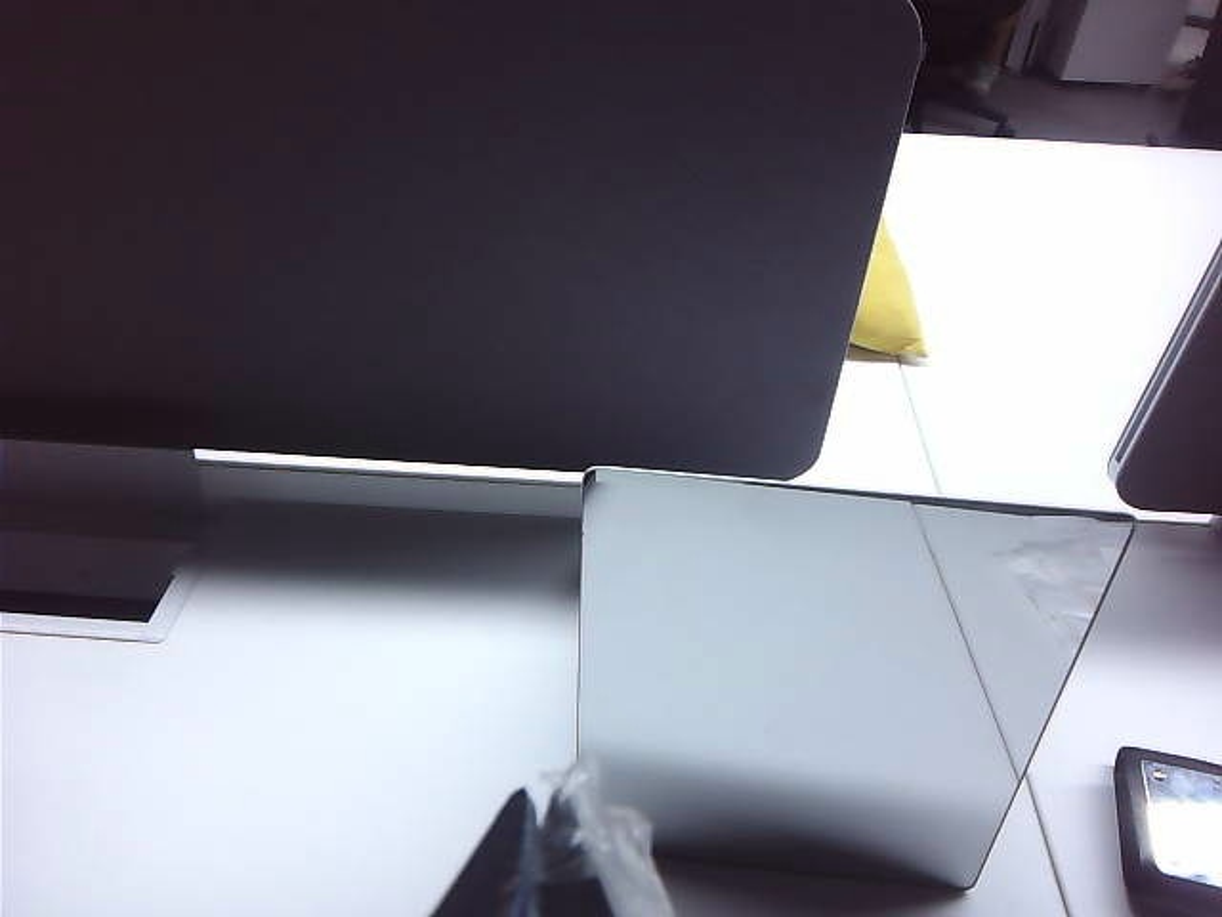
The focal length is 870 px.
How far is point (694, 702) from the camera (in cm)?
36.7
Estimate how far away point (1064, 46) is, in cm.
314.2
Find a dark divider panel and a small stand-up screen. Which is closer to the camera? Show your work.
Dark divider panel: pixel (442, 213), depth ≈ 48.5 cm
Small stand-up screen: pixel (783, 669), depth ≈ 35.0 cm
Compare the depths: 35.0 < 48.5
Closer to the camera: small stand-up screen
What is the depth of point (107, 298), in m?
0.552
